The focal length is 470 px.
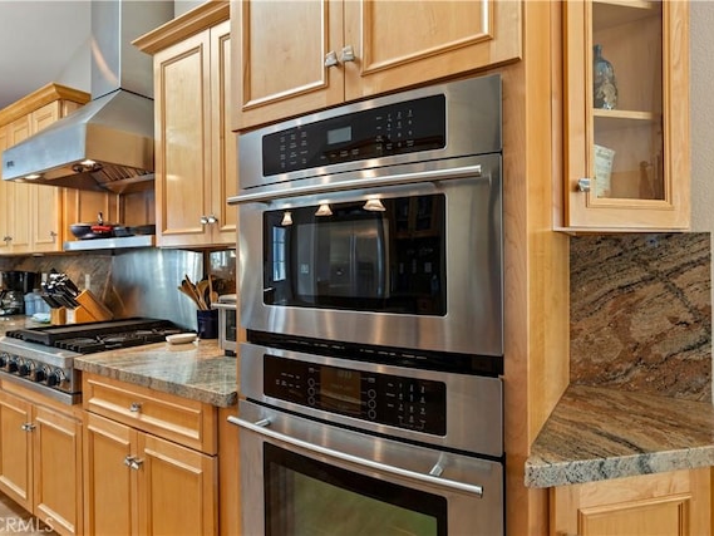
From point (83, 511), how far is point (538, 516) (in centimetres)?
182

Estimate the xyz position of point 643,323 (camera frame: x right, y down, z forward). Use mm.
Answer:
(841, 162, 1352)

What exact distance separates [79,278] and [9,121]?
124cm

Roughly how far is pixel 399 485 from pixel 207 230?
129 cm

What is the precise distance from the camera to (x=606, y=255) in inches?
55.0

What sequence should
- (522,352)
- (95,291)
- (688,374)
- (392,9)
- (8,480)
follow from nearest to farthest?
(522,352)
(392,9)
(688,374)
(8,480)
(95,291)

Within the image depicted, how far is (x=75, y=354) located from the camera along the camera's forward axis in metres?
1.94

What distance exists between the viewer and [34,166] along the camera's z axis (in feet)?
7.72

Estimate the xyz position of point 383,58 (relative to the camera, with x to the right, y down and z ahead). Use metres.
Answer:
(0.06, -0.48, 1.07)

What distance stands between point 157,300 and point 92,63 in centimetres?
137

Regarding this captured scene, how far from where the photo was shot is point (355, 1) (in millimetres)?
1110

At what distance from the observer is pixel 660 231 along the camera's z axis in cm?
123

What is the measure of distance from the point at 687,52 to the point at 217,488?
179cm

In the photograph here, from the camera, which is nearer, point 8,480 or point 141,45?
point 141,45

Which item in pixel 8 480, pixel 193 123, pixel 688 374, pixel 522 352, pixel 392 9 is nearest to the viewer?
pixel 522 352

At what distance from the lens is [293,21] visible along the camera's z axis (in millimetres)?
1230

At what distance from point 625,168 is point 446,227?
0.62 meters

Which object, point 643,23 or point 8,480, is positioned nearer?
point 643,23

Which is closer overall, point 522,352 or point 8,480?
point 522,352

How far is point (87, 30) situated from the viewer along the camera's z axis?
316cm

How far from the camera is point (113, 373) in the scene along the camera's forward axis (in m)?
1.69

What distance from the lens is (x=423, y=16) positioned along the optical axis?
3.34 feet

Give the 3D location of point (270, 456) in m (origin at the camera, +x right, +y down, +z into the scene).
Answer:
(-0.24, 0.52, 1.30)
